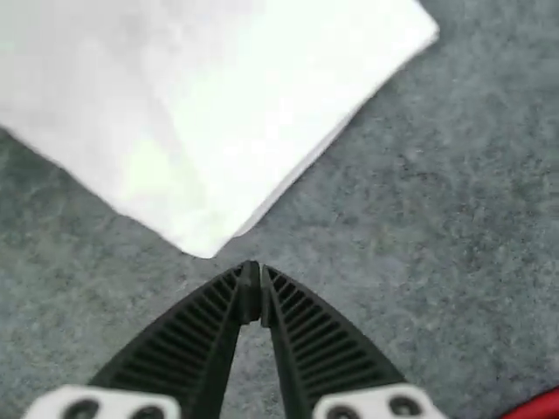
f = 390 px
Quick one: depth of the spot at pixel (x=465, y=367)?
The spot at pixel (x=465, y=367) sits about 247 millimeters away.

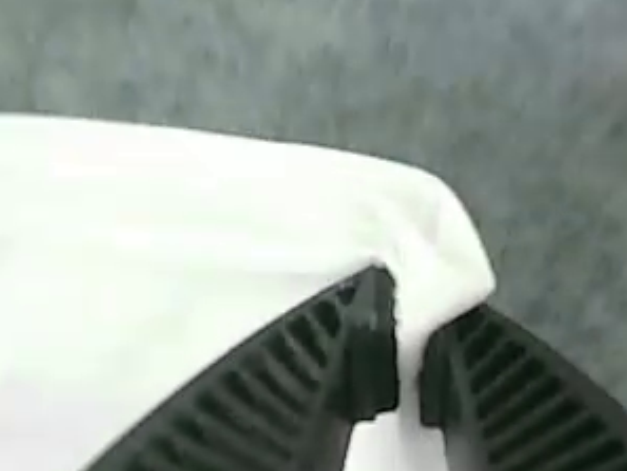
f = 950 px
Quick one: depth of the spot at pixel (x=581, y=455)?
The spot at pixel (x=581, y=455) sits about 96 millimeters away.

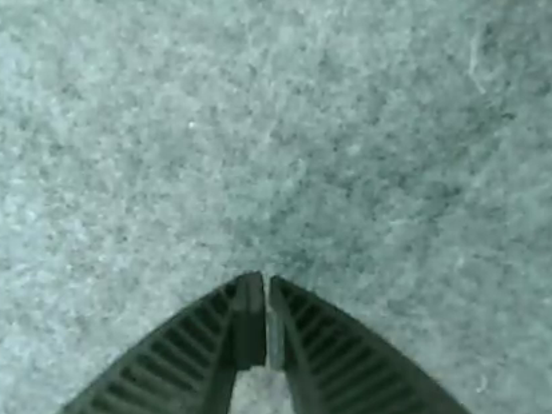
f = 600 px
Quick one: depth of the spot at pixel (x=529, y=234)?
The spot at pixel (x=529, y=234) sits about 123 millimeters away.

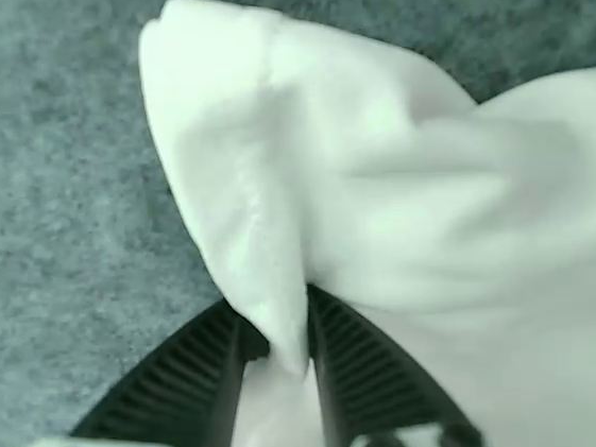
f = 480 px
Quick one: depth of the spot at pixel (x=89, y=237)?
The spot at pixel (x=89, y=237) sits about 89 millimeters away.

